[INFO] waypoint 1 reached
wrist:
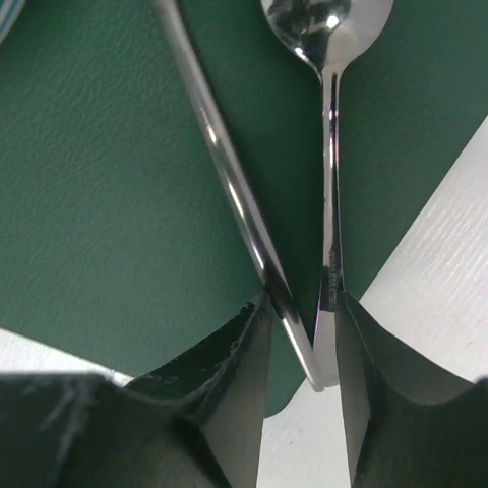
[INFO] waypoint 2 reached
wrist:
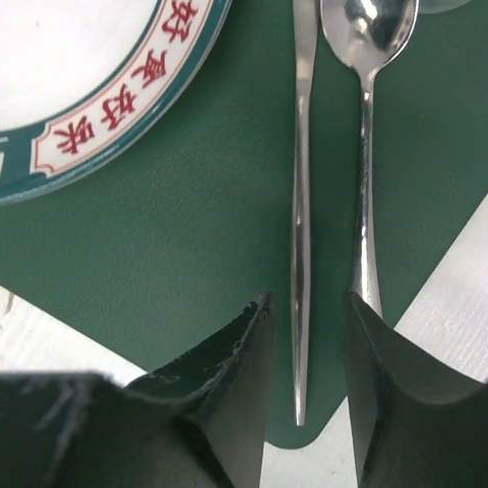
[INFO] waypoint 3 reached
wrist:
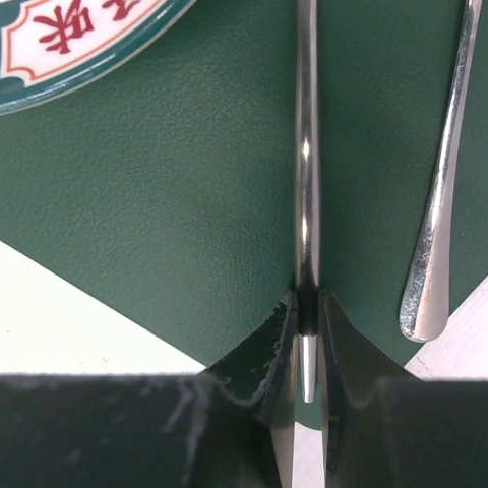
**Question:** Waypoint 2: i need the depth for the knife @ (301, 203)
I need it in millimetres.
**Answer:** Around 179 millimeters.

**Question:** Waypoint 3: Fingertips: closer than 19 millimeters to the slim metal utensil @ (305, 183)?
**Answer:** nope

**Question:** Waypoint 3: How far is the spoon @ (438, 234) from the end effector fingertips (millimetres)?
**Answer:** It's 50 millimeters.

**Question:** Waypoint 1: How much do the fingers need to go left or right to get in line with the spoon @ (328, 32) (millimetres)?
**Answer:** Should be 7 millimeters to the right.

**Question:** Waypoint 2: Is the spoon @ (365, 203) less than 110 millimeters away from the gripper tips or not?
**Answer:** yep

